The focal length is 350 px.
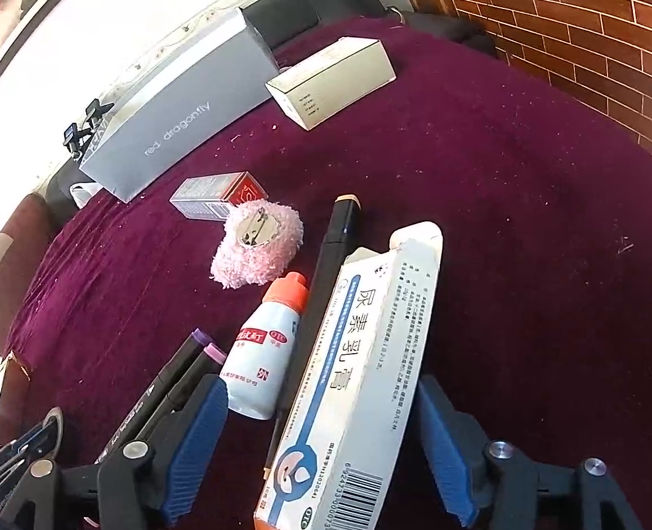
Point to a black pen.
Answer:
(335, 256)

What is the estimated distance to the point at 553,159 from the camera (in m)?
0.148

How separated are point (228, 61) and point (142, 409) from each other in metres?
0.356

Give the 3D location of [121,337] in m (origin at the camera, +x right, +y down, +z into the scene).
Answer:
(-0.165, 0.055, 0.242)

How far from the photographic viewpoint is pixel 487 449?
0.069 metres

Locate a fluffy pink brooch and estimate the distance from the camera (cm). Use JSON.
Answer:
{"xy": [259, 250], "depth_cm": 17.9}

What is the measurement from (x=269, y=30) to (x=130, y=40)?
0.678m

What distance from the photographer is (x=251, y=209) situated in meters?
0.197

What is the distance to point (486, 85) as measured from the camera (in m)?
0.210

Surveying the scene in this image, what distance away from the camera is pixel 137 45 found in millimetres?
1206

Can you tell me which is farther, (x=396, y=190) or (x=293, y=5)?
(x=293, y=5)

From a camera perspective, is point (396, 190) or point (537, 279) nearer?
point (537, 279)

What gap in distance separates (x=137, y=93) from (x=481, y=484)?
637mm

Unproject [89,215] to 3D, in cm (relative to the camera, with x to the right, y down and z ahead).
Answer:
(-45.4, -10.5, 55.5)

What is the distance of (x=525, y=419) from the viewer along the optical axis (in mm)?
93

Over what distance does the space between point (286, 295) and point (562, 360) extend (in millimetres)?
117

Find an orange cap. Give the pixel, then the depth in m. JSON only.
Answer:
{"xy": [286, 291], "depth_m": 0.156}

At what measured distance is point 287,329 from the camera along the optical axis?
0.141 metres

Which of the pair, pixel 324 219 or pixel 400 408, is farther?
pixel 324 219

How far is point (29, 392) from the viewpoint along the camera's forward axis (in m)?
0.296
